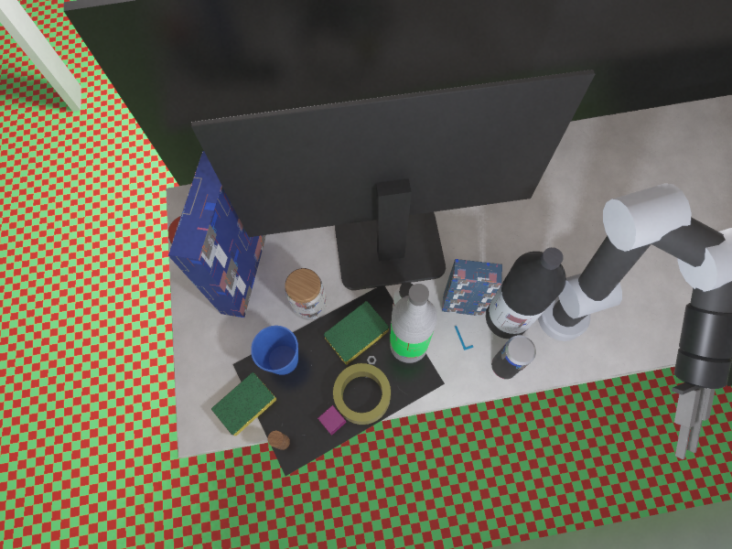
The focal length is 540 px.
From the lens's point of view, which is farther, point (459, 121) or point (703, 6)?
point (703, 6)

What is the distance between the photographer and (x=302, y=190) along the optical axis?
0.886 meters

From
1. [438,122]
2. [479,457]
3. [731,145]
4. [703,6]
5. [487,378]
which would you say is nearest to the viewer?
[438,122]

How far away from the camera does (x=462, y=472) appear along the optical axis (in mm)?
1732

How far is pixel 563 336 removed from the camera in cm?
104.4

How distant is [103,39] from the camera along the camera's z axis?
36.99 inches

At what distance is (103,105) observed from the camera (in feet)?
7.580

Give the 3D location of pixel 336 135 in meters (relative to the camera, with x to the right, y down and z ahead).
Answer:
(-0.042, -0.196, 0.764)

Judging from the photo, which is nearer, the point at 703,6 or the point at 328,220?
the point at 328,220

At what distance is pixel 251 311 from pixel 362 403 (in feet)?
0.976

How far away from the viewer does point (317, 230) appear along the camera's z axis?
1.178m

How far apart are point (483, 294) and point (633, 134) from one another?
607mm

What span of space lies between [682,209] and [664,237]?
40 mm

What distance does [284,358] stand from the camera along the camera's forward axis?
106.7 cm

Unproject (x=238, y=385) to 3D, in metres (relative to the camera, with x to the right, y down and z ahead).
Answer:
(-0.242, 0.211, 1.025)

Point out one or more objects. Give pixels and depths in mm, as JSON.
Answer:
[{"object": "bottle", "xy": [526, 292], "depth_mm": 860}, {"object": "sponge", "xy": [243, 404], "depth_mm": 1012}, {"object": "jar", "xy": [306, 294], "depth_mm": 998}, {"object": "monitor", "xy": [389, 161], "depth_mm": 842}]

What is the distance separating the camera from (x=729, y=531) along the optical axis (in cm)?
120.3

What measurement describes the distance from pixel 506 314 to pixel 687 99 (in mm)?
923
